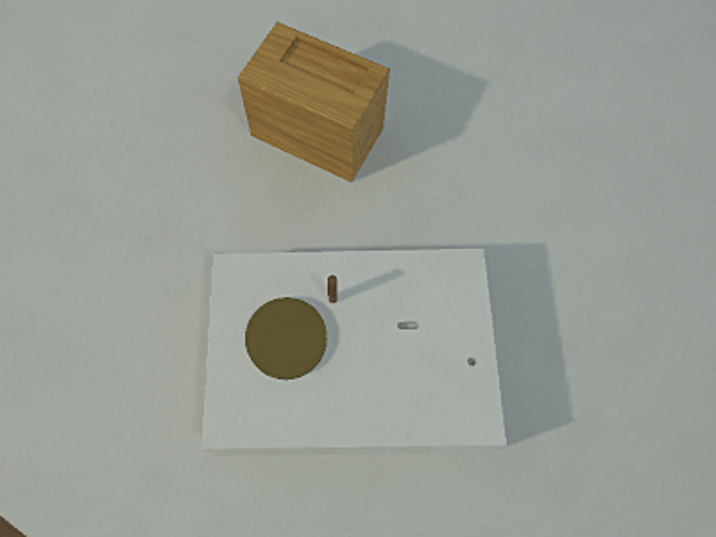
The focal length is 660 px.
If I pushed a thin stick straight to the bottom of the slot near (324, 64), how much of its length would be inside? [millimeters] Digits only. 4
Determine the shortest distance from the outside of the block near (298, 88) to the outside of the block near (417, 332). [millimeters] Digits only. 66
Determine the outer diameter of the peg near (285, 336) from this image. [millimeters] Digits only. 44
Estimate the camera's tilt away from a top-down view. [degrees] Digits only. 20
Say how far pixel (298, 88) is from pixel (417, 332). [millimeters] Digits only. 158
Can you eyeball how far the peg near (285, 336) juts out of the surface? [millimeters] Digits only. 6
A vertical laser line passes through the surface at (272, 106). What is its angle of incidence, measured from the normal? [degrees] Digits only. 90
